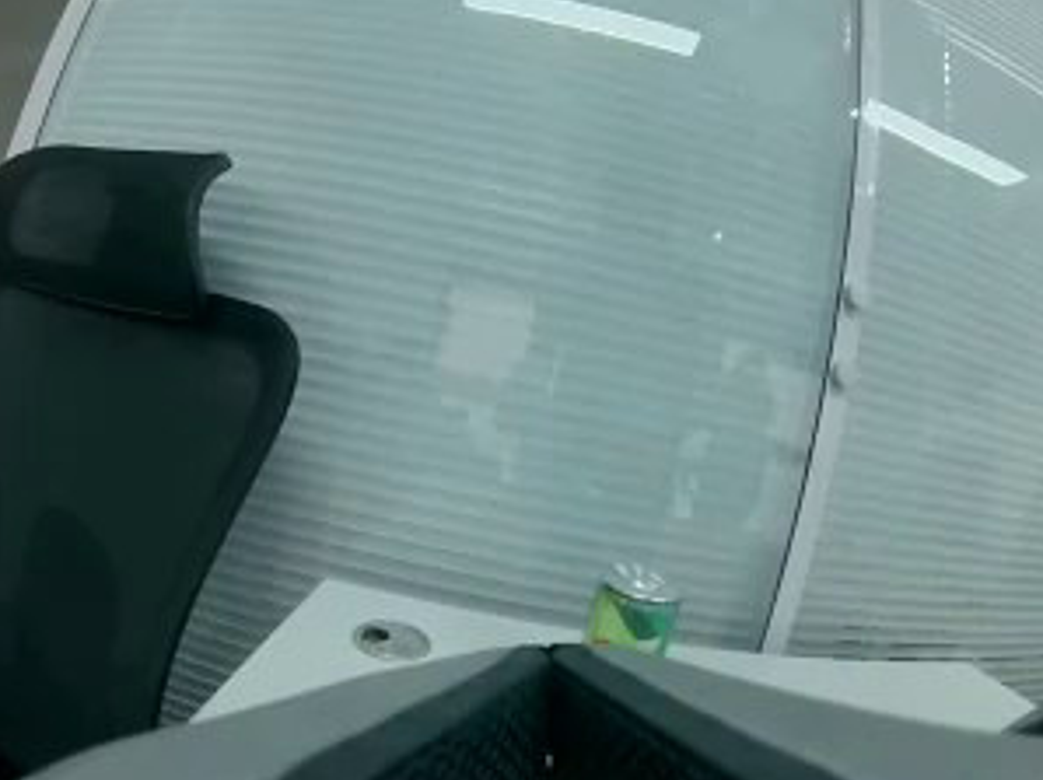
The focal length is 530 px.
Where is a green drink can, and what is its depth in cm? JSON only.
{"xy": [635, 606], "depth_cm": 35.7}
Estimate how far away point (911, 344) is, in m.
0.599
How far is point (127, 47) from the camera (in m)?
0.519
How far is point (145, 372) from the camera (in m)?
0.415
